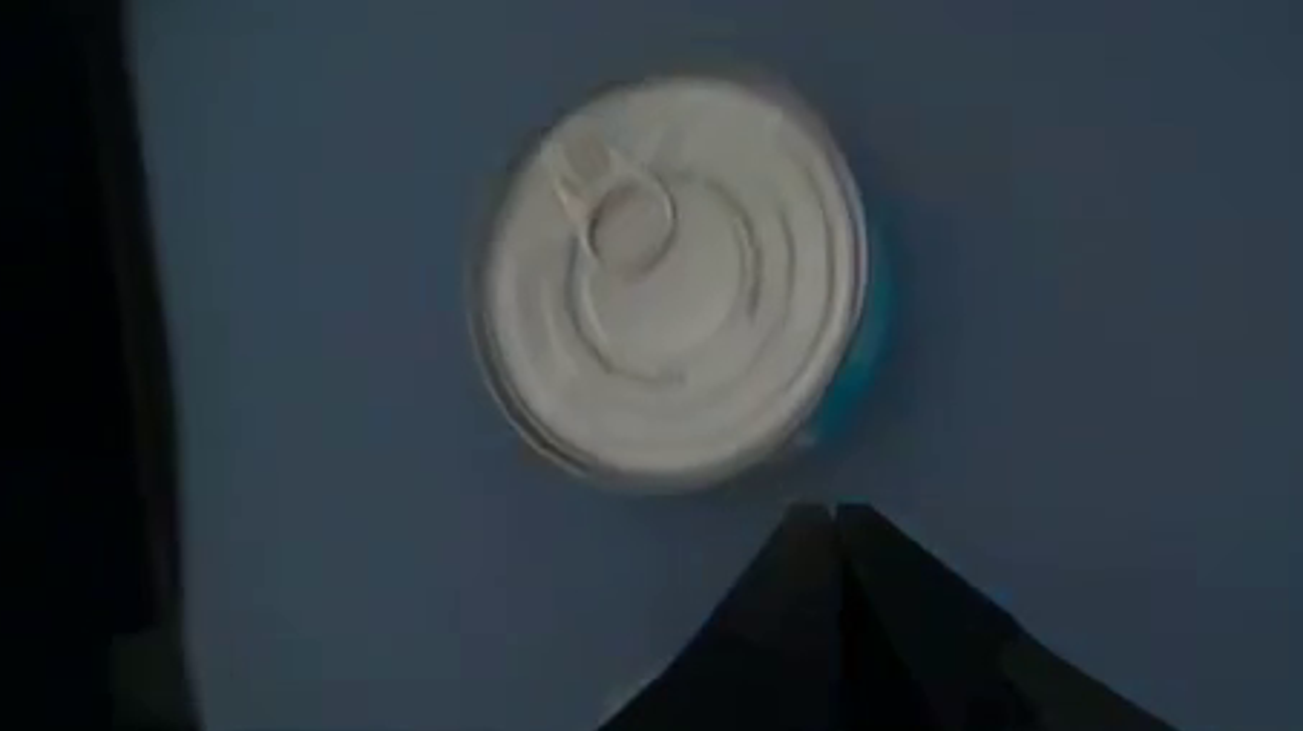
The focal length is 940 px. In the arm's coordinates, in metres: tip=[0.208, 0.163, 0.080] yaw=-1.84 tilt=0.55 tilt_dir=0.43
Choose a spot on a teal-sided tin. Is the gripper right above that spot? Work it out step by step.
Teal-sided tin: at (674, 283)
Where the gripper would land: (956, 484)
Gap right in the picture ≈ -0.048 m
Gap up in the picture ≈ 0.040 m
Picture right, in the arm's axes = (cos(yaw), sin(yaw)) = (cos(-1.84), sin(-1.84)) = (-0.266, -0.964)
Picture up, in the arm's axes = (-sin(yaw), cos(yaw)) = (0.964, -0.266)
Move = gap right · picture right + gap up · picture up = -0.048 · (-0.266, -0.964) + 0.040 · (0.964, -0.266) = (0.051, 0.036) m
Target = tip + move = (0.208, 0.163) + (0.051, 0.036) = (0.259, 0.199) m
Length of the move = √(0.051² + 0.036²) = 0.062 m
Lined up (within 0.02 m)? 0.062 ≥ 0.02, so no
